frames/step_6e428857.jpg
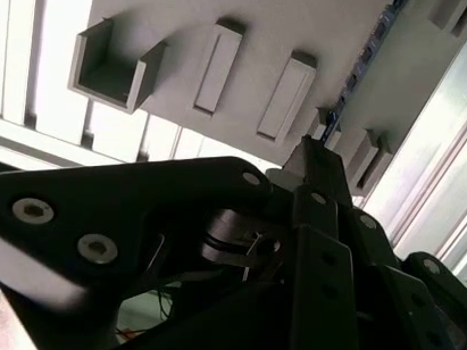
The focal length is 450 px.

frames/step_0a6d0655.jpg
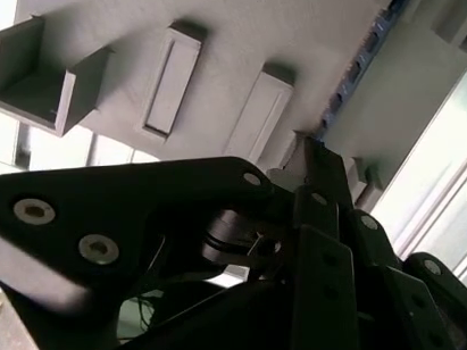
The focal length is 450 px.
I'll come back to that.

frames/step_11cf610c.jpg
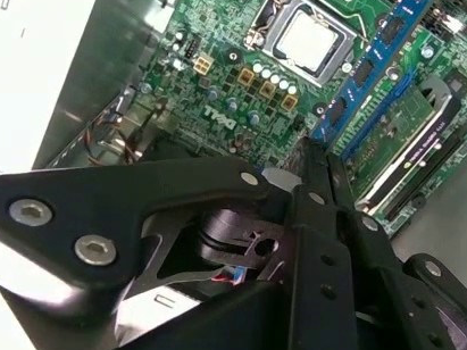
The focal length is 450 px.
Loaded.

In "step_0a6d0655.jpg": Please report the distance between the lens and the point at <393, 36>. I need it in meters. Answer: 0.209 m.
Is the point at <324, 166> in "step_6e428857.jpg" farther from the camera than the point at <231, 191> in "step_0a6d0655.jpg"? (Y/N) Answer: Y.
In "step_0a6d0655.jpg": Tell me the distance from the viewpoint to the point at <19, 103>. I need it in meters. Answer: 0.217 m.
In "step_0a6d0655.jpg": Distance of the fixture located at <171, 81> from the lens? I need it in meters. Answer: 0.226 m.
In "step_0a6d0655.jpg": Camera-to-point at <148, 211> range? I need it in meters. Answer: 0.089 m.
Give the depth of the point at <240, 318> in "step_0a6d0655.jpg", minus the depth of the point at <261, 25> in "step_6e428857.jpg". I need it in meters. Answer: -0.191 m.
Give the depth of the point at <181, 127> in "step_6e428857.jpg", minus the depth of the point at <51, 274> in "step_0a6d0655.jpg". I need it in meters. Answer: 0.238 m.
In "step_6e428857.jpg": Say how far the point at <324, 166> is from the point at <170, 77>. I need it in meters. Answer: 0.173 m.
